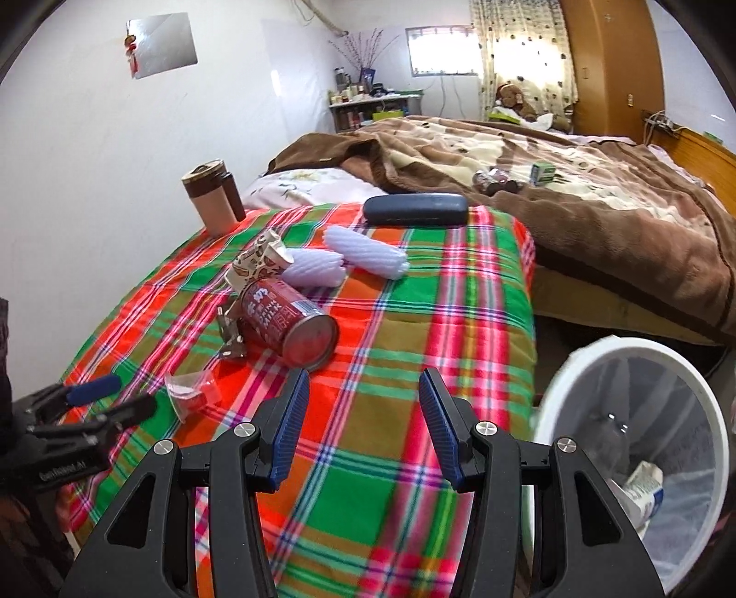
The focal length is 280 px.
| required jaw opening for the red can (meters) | 0.045 |
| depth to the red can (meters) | 0.187 |
